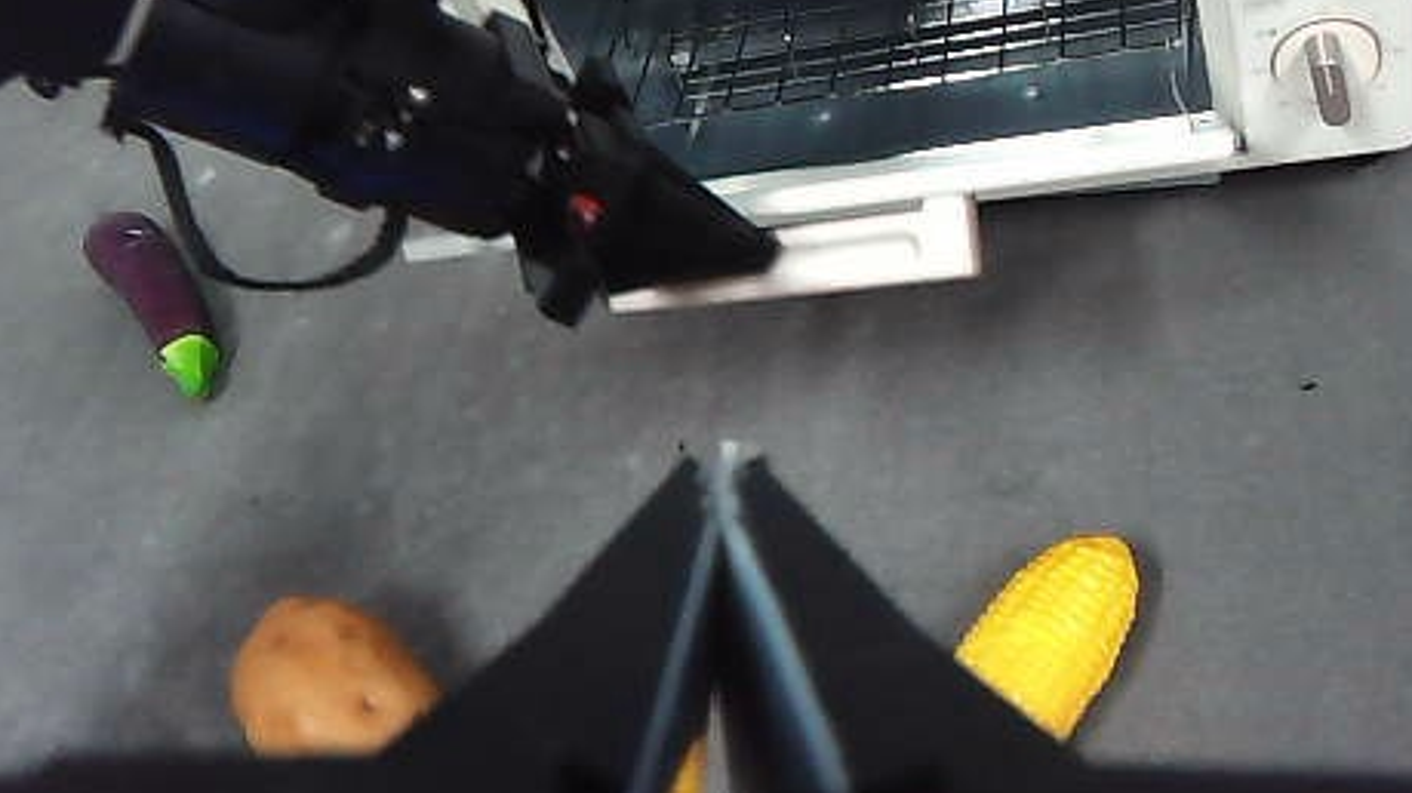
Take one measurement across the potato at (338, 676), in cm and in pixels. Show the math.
Physical size: about 7.6 cm
Edges: (229, 676), (429, 676)
Size in pixels = 429 - 229 = 200 px
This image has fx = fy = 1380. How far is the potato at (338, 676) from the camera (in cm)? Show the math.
Distance from the camera = focal length * physical size / size in pixels = 1380 * 7.6 / 200 = 52.4 cm
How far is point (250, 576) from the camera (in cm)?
62.0
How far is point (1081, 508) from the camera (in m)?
0.504
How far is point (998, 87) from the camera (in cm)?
60.2
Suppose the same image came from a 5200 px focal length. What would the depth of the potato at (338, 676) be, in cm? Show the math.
Distance from the camera = focal length * physical size / size in pixels = 5200 * 7.6 / 200 = 197.6 cm
